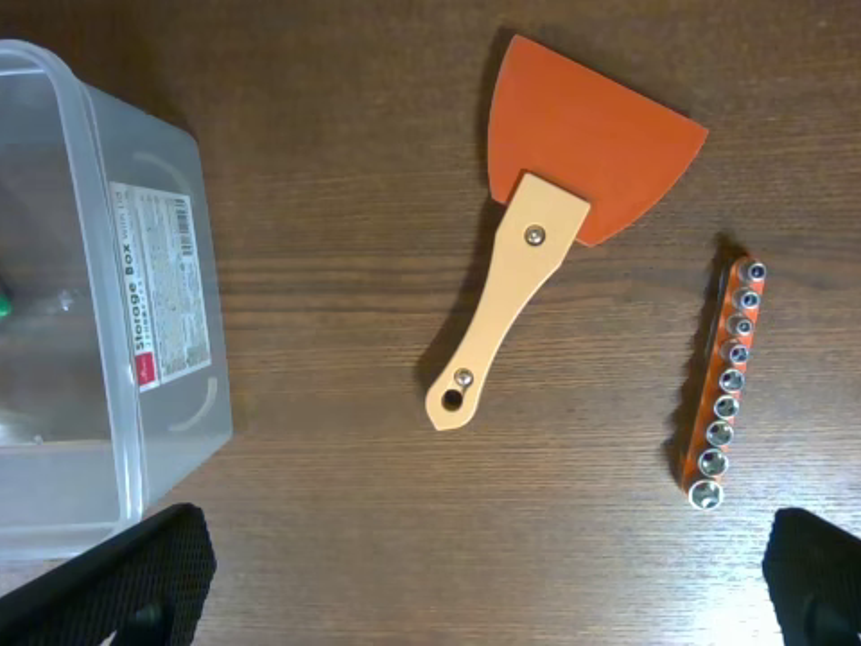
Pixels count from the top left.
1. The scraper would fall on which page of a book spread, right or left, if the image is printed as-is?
right
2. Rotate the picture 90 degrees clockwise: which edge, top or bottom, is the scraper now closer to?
bottom
